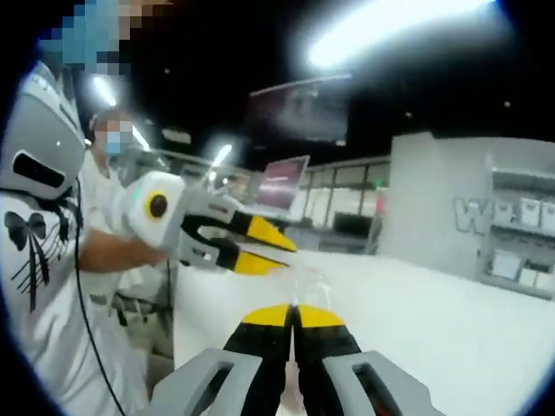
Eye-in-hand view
Question: between the spot at pixel (419, 203) and the spot at pixel (184, 276) which is further from camera
Answer: The spot at pixel (419, 203)

Question: the depth at the spot at pixel (254, 239)?
Answer: Approx. 0.6 feet

Question: Give the depth of the spot at pixel (421, 338) relative to the camera.
Answer: Approx. 0.6 feet

